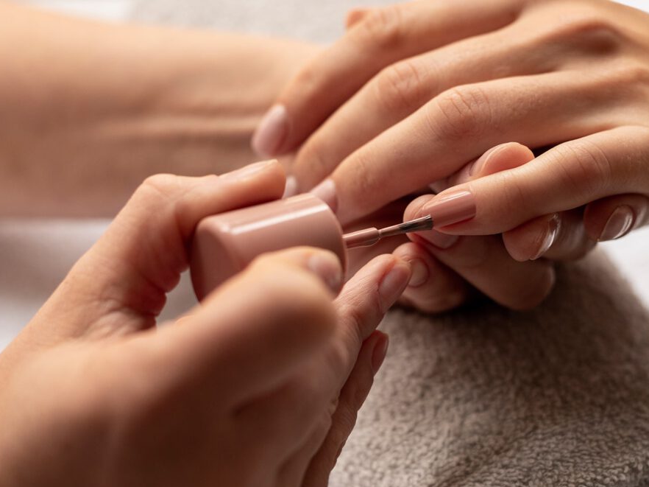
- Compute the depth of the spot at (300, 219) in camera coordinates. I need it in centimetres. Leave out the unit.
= 26.2
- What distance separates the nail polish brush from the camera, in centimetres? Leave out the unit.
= 29.4
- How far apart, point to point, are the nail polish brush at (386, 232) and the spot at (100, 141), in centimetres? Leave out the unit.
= 13.8
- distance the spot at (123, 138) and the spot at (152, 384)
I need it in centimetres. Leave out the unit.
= 18.4
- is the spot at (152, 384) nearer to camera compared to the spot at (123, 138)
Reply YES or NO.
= YES
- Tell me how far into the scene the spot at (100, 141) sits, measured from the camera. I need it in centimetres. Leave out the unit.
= 39.3
